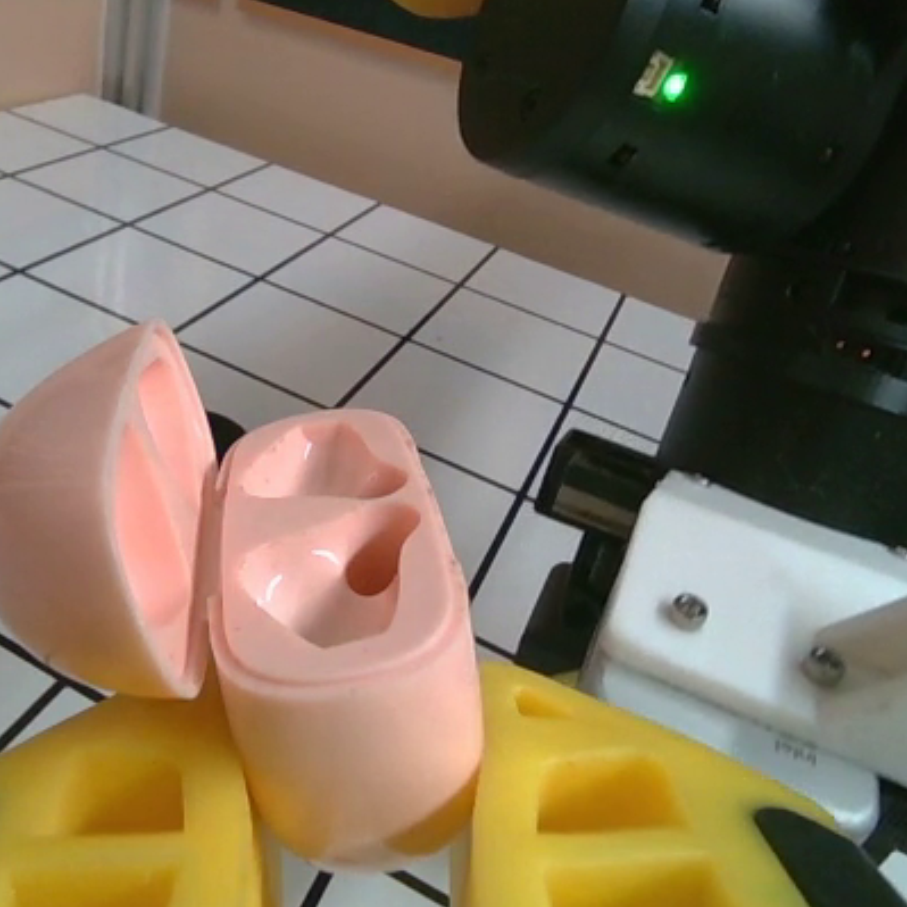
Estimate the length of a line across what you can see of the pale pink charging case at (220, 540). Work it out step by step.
Real size ≈ 4.6 cm
Edge pixels: (28, 393), (480, 741)
Apparent size = √((480 - 28)² + (741 - 393)²) = 570 px
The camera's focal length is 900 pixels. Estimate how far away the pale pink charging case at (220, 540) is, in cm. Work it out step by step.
Depth = focal length × real size / apparent size = 900 × 4.6 / 570 = 7.3 cm
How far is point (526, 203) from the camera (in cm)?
73.0
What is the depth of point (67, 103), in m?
0.766
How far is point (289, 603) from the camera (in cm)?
7.5
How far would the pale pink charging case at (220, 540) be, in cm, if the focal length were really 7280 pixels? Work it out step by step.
Depth = focal length × real size / apparent size = 7280 × 4.6 / 570 = 58.8 cm
